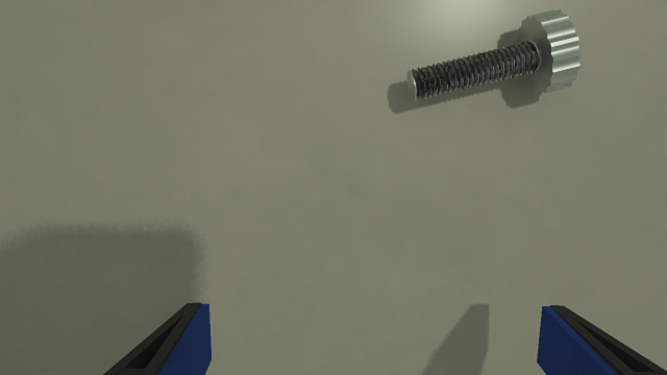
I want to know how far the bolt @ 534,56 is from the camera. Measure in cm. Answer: 11.7 cm
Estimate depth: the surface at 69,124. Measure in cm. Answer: 12.9 cm
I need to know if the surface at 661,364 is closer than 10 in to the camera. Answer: yep
